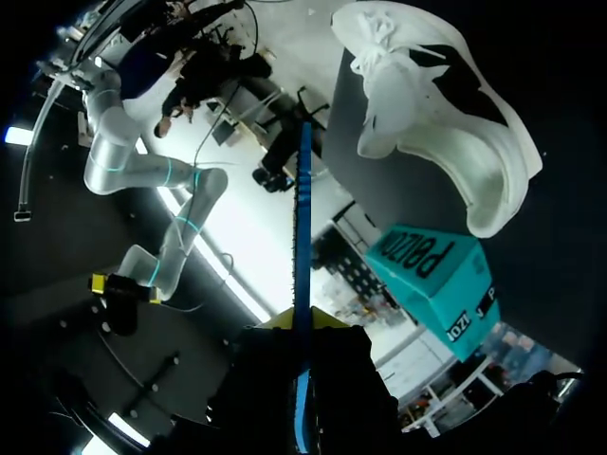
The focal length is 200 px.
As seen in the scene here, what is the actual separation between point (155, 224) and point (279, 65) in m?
3.193

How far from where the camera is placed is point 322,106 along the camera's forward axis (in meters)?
1.862

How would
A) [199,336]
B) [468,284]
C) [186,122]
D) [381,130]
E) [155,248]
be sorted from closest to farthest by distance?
[381,130] → [468,284] → [199,336] → [155,248] → [186,122]

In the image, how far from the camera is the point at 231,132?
2687 mm

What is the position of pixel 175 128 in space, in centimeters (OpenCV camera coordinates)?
(-259.3, -210.7, 303.8)

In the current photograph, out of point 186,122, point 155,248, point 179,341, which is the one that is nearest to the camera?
point 179,341

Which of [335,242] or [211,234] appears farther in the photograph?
[211,234]

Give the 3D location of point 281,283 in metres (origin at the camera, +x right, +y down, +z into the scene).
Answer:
(-0.388, 0.870, 3.304)

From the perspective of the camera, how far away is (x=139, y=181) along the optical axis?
38.4cm

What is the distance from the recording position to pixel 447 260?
1.020 feet

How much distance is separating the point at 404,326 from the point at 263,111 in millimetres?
4501

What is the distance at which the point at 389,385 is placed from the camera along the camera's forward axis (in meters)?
2.209

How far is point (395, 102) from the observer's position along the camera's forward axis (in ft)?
0.363

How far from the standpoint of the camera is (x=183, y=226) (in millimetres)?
520

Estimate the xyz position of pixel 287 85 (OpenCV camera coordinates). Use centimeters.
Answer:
(-21.2, -190.9, 209.2)

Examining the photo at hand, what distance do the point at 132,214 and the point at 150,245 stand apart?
2.405 feet

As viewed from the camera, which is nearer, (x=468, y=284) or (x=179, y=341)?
(x=468, y=284)

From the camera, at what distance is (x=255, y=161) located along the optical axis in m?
3.132

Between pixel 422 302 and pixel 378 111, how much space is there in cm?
70.3

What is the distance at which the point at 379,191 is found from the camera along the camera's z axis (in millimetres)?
577

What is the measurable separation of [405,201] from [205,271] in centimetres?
321.9

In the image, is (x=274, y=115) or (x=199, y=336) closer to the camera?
(x=199, y=336)

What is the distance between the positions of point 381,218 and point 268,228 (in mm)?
2635
